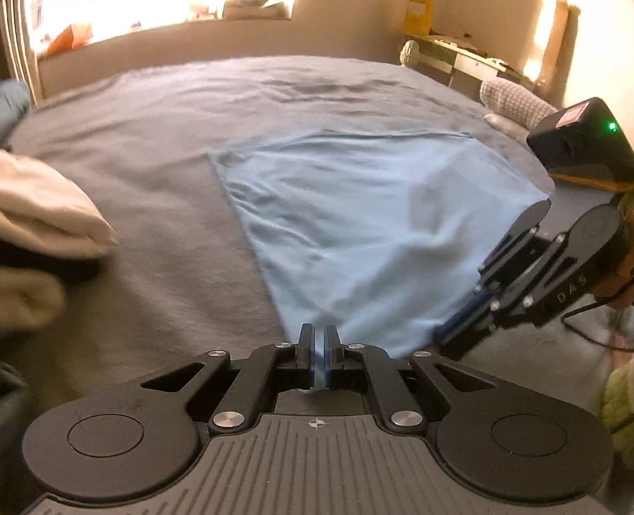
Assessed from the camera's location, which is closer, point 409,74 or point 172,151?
point 172,151

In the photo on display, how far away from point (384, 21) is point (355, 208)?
192.2 centimetres

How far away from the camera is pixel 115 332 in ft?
0.562

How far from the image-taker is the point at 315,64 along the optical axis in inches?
31.26

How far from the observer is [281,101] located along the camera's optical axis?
1.631ft

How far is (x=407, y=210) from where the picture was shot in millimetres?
289

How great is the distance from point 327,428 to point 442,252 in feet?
0.754

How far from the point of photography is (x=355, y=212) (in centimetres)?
27.9

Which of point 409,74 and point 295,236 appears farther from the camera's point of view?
point 409,74

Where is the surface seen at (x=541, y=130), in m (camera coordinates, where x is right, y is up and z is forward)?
(0.169, 0.097, 0.166)

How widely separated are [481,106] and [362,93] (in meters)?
0.502

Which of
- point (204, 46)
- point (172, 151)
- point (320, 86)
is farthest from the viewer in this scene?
point (204, 46)

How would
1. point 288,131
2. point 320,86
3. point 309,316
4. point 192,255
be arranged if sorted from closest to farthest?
point 309,316
point 192,255
point 288,131
point 320,86

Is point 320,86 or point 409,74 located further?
point 409,74

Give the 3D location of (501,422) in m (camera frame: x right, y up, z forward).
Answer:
(0.043, -0.038, 0.053)

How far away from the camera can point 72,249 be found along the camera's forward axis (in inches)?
6.88

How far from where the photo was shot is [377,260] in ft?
0.774

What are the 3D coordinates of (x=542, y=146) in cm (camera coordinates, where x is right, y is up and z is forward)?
(17.2, 8.6, 17.2)

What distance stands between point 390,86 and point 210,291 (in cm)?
73.2

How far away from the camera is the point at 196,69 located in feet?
2.287

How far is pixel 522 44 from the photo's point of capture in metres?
1.200

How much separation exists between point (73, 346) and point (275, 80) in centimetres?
65.6

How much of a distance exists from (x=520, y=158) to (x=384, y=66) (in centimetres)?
68.1
